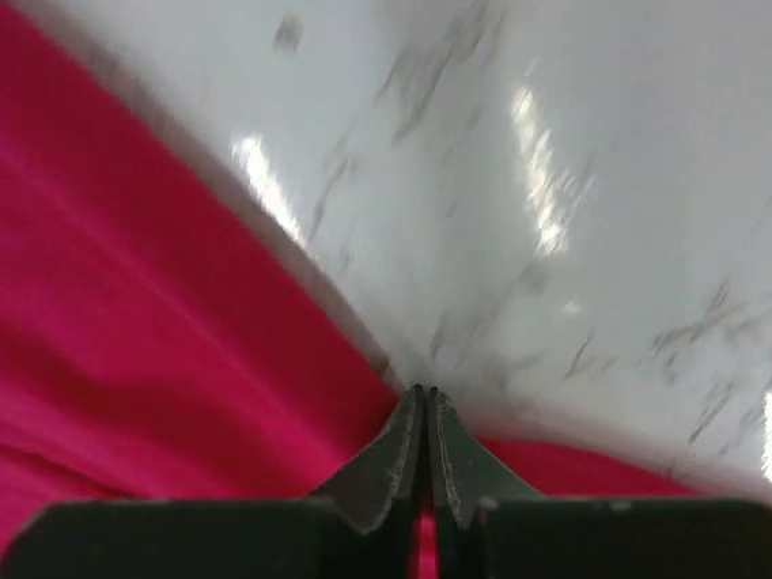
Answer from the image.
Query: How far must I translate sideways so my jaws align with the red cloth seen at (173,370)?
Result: Left 6.8 centimetres
